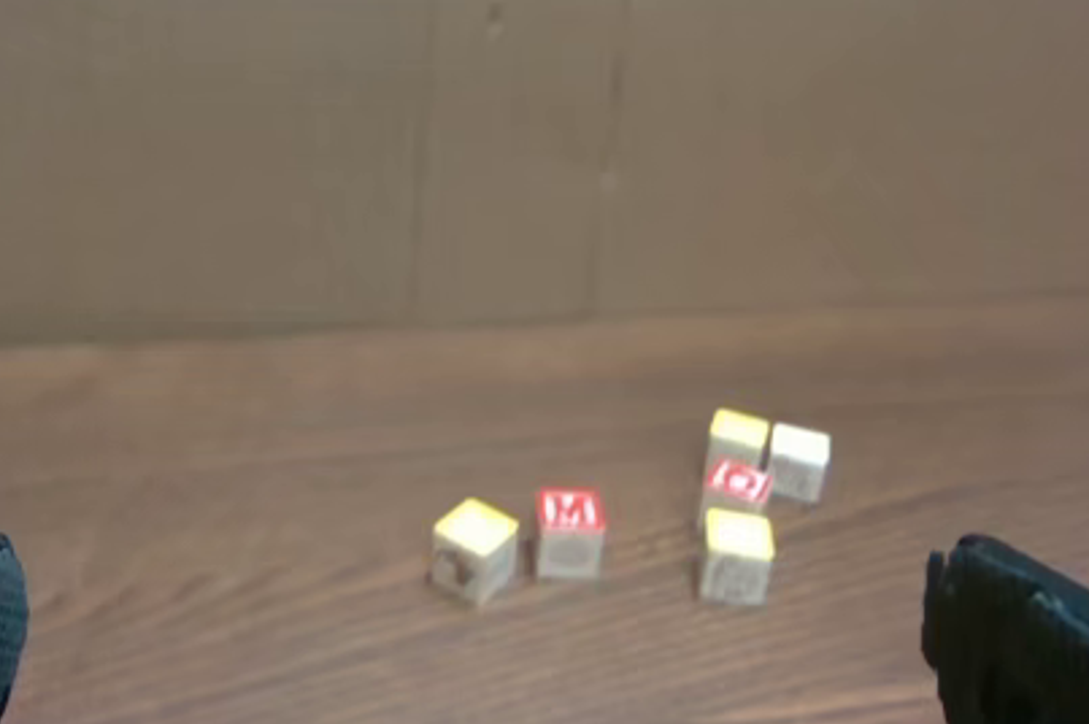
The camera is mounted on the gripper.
The width across the pale block at pixel x=474, y=563 works out to 4.4 centimeters.
